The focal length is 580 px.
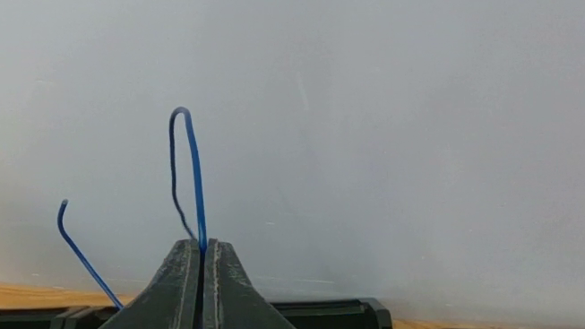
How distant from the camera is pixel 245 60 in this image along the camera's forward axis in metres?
0.31

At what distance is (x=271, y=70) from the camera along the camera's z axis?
0.32m

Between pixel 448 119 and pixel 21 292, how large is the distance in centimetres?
42.0

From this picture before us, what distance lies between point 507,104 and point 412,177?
2.83 inches

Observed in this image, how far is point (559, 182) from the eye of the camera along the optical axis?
363 millimetres

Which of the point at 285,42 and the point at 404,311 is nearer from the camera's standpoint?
the point at 285,42

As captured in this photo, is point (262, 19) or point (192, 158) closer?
point (262, 19)

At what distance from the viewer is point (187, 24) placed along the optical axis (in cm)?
29.6

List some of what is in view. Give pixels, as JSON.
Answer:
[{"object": "blue cable", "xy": [189, 167]}]

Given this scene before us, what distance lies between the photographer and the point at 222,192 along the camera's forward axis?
394mm

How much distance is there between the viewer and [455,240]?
16.27 inches

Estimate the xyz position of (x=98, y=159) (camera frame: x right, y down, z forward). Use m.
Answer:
(-0.131, -0.004, 0.378)

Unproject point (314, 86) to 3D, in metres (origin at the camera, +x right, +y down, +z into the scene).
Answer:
(0.010, -0.042, 0.320)

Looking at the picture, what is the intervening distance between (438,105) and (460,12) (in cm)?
5.6

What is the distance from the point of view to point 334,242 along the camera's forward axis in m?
0.43

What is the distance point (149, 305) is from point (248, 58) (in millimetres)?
227

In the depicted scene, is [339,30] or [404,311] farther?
[404,311]

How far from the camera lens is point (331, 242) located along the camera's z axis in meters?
0.43
